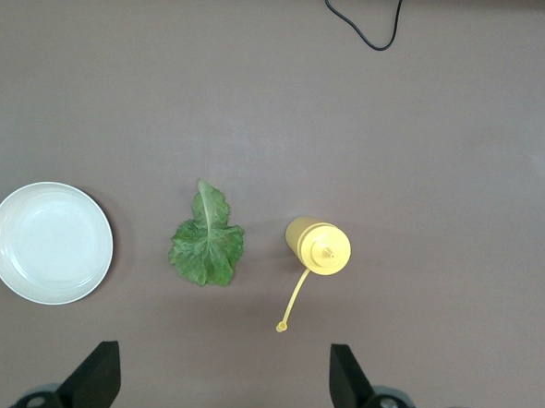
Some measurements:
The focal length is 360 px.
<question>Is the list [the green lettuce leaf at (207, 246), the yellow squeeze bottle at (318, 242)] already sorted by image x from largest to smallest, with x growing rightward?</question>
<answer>no</answer>
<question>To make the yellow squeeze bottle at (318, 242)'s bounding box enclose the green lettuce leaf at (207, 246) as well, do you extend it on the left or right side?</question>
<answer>left</answer>
